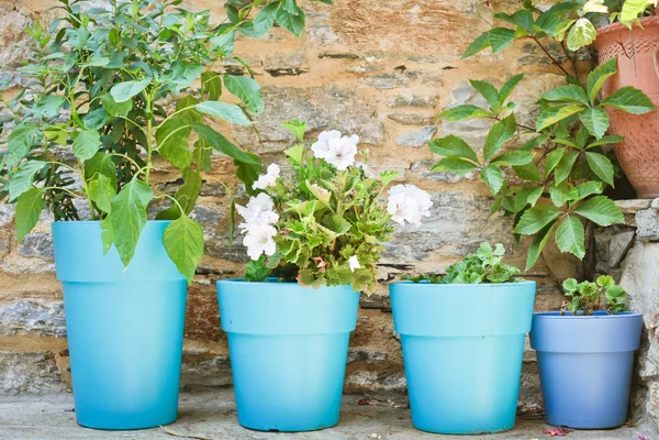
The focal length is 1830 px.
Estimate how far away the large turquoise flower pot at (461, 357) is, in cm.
309.9
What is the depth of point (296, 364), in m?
3.09
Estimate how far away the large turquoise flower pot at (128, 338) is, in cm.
307.7
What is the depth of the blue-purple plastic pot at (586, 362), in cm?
315.1
